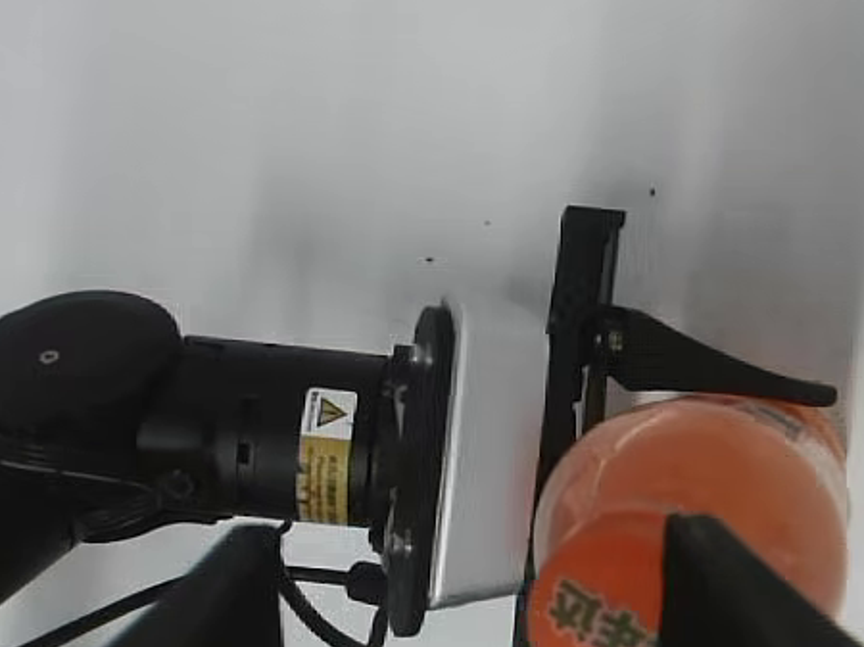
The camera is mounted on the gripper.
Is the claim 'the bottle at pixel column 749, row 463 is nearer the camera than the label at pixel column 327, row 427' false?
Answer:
No
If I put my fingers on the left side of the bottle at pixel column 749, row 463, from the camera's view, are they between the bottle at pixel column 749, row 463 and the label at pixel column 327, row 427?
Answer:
Yes
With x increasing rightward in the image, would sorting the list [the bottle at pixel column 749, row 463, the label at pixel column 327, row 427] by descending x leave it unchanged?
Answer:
Yes
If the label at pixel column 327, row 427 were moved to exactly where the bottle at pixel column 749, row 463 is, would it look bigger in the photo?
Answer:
Yes
